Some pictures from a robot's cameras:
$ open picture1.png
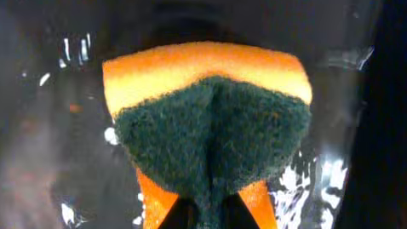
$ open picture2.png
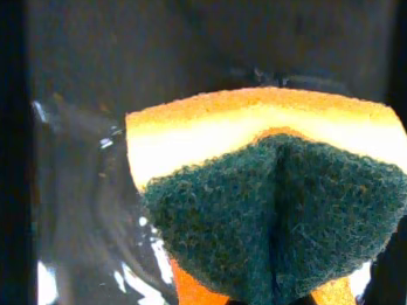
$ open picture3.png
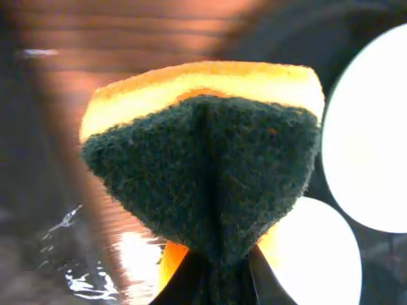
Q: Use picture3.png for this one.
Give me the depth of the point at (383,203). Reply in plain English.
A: The point at (383,203) is at a depth of 11 inches.
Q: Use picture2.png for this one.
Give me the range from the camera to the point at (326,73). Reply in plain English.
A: Along the camera's viewing axis, the point at (326,73) is 7 inches out.
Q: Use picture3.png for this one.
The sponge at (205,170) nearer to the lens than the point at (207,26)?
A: Yep
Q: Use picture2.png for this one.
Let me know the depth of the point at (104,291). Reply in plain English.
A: Relative to the camera, the point at (104,291) sits at a depth of 8 inches.
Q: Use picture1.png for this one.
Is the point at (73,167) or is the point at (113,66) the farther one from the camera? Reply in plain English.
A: Comparing the point at (73,167) with the point at (113,66), the object at greater depth is the point at (73,167).
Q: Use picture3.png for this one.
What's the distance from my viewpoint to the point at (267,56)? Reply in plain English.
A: The estimated depth of the point at (267,56) from the camera is 9 inches.
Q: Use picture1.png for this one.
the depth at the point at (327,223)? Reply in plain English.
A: Along the camera's viewing axis, the point at (327,223) is 6 inches out.
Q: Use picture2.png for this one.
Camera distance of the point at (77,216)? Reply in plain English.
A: The distance between the lens and the point at (77,216) is 8 inches.
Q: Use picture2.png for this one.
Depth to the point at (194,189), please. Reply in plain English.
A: Seen from the camera, the point at (194,189) lies at a depth of 3 inches.
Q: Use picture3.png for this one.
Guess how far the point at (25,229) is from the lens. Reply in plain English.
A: The point at (25,229) lies at roughly 8 inches from the camera.
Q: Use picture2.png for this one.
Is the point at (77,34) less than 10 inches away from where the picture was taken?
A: Yep
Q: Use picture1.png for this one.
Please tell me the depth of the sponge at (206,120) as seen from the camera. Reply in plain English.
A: The range from the camera to the sponge at (206,120) is 3 inches.
